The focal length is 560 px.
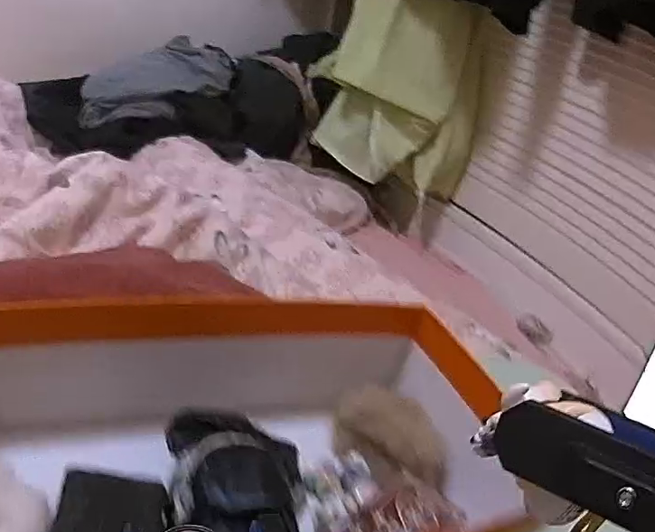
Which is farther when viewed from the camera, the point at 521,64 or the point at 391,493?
the point at 521,64

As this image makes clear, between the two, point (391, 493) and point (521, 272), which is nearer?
point (391, 493)

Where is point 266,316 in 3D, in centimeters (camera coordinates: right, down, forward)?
(-2.8, 2.3, 25.0)

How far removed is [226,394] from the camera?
25.7cm

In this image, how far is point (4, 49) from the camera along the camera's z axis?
1002 mm

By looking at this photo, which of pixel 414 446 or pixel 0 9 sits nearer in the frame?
pixel 414 446

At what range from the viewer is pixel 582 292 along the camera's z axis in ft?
2.87

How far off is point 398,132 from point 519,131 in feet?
0.76

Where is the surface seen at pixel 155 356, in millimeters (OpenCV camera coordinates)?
(-74, 39, 232)

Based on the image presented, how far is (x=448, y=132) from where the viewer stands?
1.02 meters

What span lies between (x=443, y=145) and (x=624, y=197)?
35.4cm

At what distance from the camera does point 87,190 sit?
57.6 centimetres

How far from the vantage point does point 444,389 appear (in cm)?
27.7

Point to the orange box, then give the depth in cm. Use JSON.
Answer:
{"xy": [48, 330], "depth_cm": 20.2}

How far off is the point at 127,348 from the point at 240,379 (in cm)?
5.8

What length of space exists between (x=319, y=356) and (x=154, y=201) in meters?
0.41

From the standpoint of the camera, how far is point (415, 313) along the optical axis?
292 mm

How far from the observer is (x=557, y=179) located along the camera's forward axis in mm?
902
